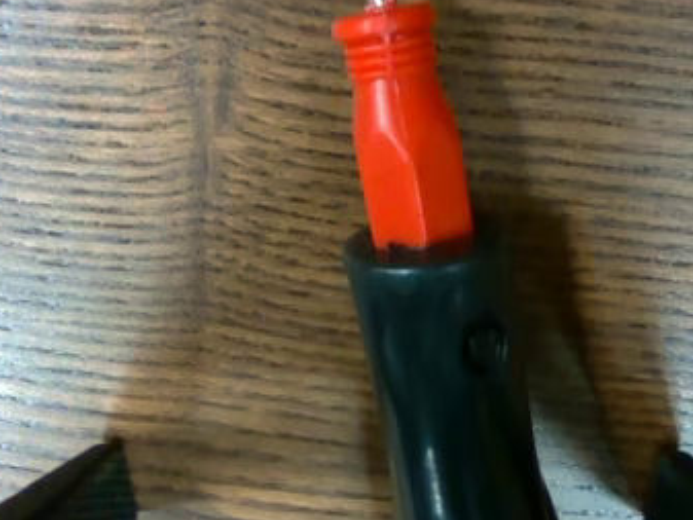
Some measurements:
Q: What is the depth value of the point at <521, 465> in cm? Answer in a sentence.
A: In camera coordinates, the point at <521, 465> has a depth of 7.5 centimetres.
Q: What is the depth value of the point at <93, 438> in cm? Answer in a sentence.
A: In camera coordinates, the point at <93, 438> has a depth of 9.8 centimetres.
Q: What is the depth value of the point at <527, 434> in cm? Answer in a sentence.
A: In camera coordinates, the point at <527, 434> has a depth of 7.6 centimetres.
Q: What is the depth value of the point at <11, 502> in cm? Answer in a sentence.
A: In camera coordinates, the point at <11, 502> has a depth of 7.7 centimetres.
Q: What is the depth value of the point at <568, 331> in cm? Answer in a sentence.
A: In camera coordinates, the point at <568, 331> has a depth of 8.6 centimetres.
